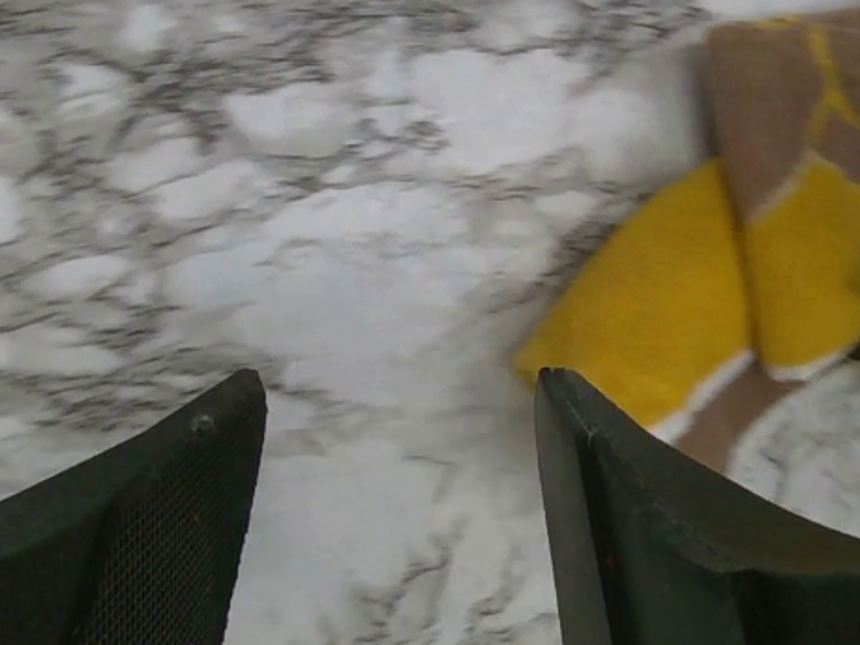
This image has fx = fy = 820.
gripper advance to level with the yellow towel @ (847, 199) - 111 mm
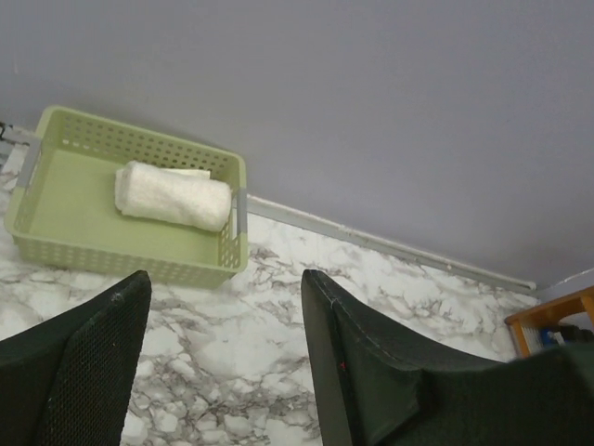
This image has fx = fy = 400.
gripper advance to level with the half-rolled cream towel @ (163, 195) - 320 mm
